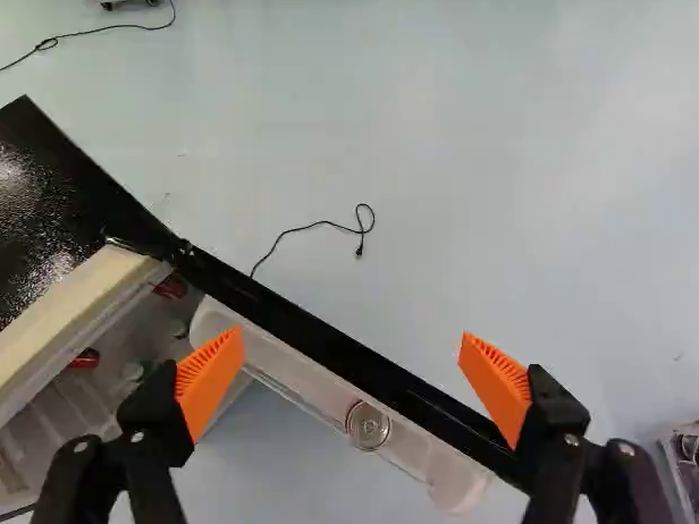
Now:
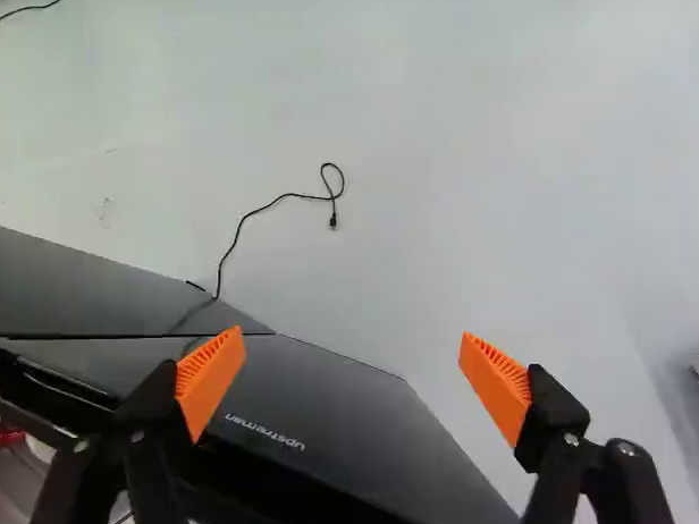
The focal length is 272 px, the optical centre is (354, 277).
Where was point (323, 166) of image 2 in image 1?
[359, 205]
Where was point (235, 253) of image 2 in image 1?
[270, 260]
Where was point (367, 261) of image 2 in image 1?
[382, 291]
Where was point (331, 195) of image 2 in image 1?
[362, 230]
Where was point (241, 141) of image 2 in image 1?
[295, 172]
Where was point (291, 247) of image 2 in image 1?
[319, 266]
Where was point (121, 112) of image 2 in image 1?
[199, 128]
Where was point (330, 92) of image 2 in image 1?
[376, 151]
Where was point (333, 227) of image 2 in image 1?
[358, 256]
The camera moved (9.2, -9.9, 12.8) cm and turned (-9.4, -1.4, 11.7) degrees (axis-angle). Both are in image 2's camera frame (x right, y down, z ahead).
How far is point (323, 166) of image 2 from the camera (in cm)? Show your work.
Same point in image 1: (359, 205)
Lens distortion: small
Without the rotation = (359, 205) rotated by (9.4, 1.4, -11.7) degrees = (346, 155)
Shift in x = 346 - 323 = 23 px
Pixels from centre = 346 - 354 = -8 px
Depth = (focal length * move right - pixels from centre * move ahead) / shift = (272 * 9.2 - (-8) * 12.8) / 23 = (2502.4 - (-102.4)) / 23 = 2604.8 / 23 = 113.3 cm
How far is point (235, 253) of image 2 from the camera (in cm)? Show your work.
Same point in image 1: (270, 260)
Lens distortion: small
Without the rotation = (270, 260) rotated by (9.4, 1.4, -11.7) degrees = (269, 232)
Shift in x = 269 - 235 = 34 px
Pixels from centre = 269 - 354 = -85 px
Depth = (focal length * move right - pixels from centre * move ahead) / shift = (272 * 9.2 - (-85) * 12.8) / 34 = (2502.4 - (-1088)) / 34 = 3590.4 / 34 = 105.6 cm
